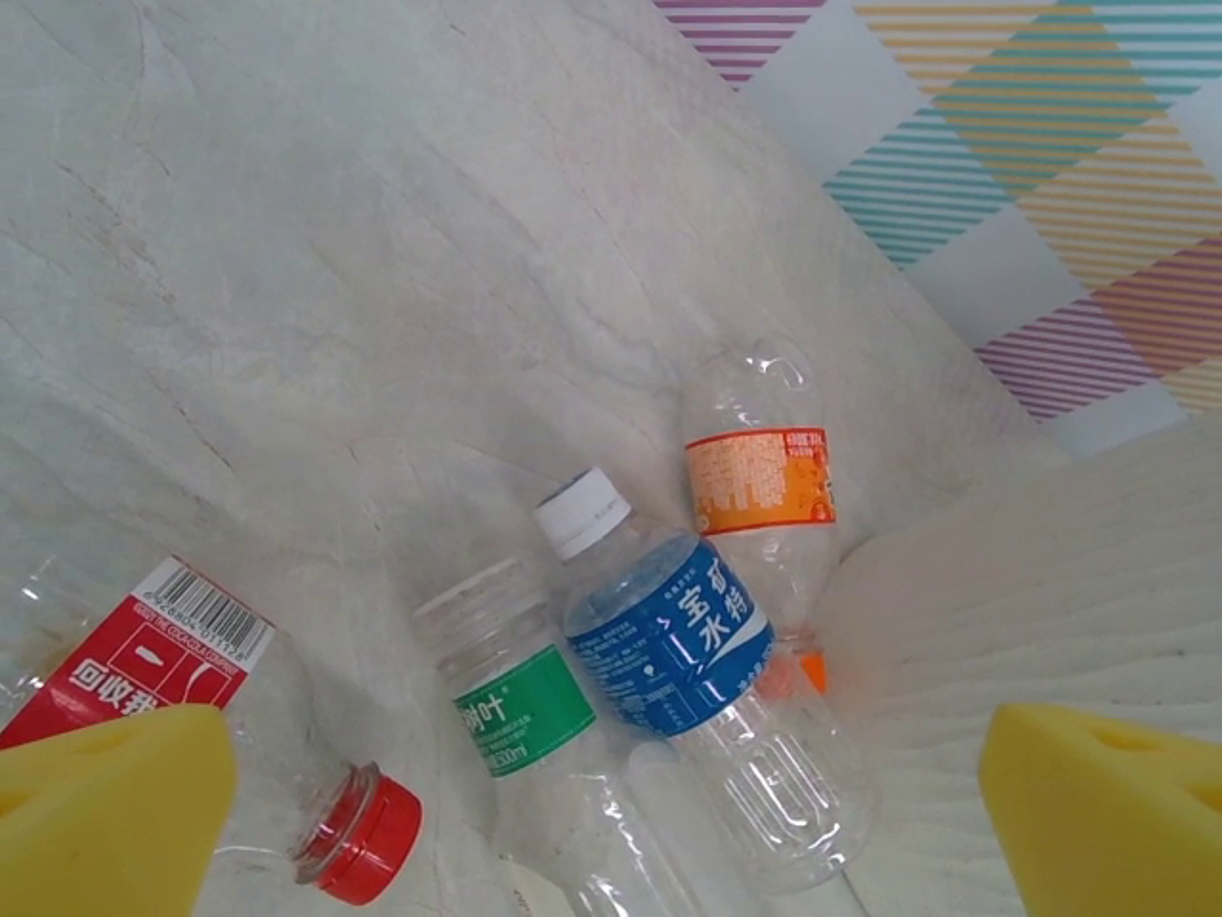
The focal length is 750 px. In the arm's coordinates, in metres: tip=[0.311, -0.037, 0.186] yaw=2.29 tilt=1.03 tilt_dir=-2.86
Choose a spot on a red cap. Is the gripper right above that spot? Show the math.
Red cap: at (384, 835)
Going straight down, the gripper lands at: (307, 779)
Gap right in the picture ≈ 0.019 m
Gap up in the picture ≈ -0.013 m
Picture right, in the arm's axes = (cos(yaw), sin(yaw)) = (cos(2.29), sin(2.29)) = (-0.659, 0.752)
Picture up, in the arm's axes = (-sin(yaw), cos(yaw)) = (-0.752, -0.659)
Move = gap right * picture right + gap up * picture up = 0.019 * (-0.659, 0.752) + (-0.013) * (-0.752, -0.659) = (-0.003, 0.023) m
Goal = tip + move = (0.311, -0.037) + (-0.003, 0.023) = (0.308, -0.014) m
Length of the move = sqrt((-0.003)^2 + 0.023^2) = 0.023 m
Lined up (within 0.02 m)? 0.023 >= 0.02, so no
